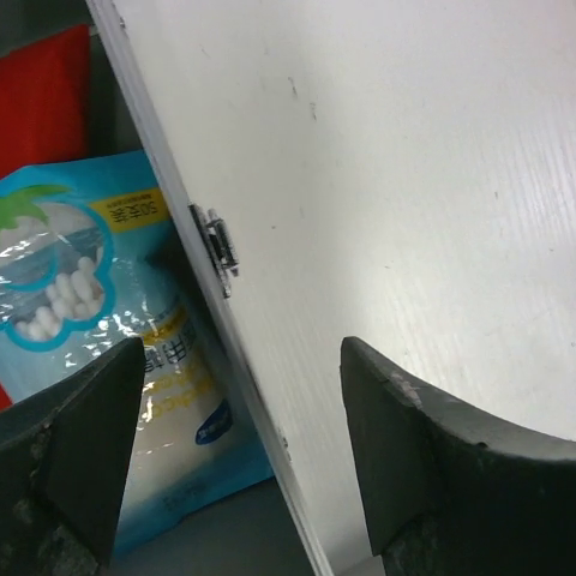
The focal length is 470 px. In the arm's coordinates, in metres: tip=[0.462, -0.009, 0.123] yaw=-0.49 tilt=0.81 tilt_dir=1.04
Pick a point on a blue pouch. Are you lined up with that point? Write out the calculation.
Blue pouch: pixel (36, 264)
Going straight down, the gripper lands at: (233, 309)
Gap right in the picture ~ -0.070 m
Gap up in the picture ~ 0.026 m
Picture right, in the arm's axes = (cos(yaw), sin(yaw)) = (cos(-0.49), sin(-0.49)) = (0.882, -0.471)
Picture up, in the arm's axes = (-sin(yaw), cos(yaw)) = (0.471, 0.882)
Move = gap right * picture right + gap up * picture up = -0.070 * (0.882, -0.471) + 0.026 * (0.471, 0.882) = (-0.049, 0.056) m
New position = tip + move = (0.462, -0.009) + (-0.049, 0.056) = (0.413, 0.047) m
Length of the move = sqrt((-0.049)**2 + 0.056**2) = 0.074 m
Lined up (within 0.02 m)? 0.074 >= 0.02, so no
